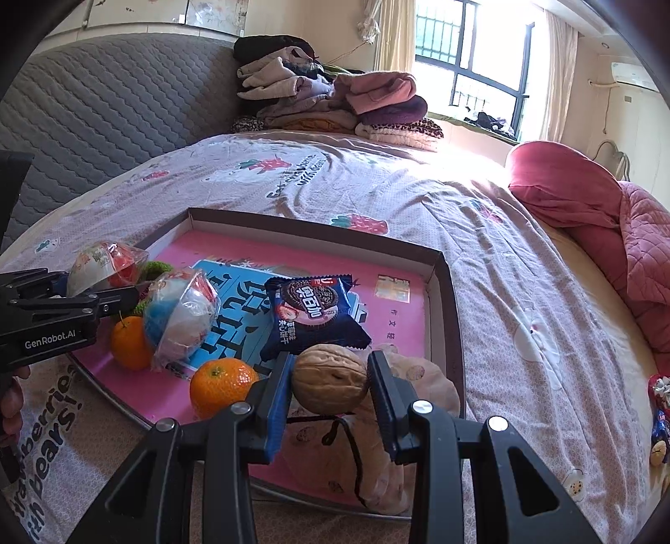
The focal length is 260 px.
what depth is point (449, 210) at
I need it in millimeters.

Approx. 388 mm.

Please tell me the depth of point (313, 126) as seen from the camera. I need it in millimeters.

Approx. 973 mm.

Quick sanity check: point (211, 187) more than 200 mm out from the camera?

Yes.

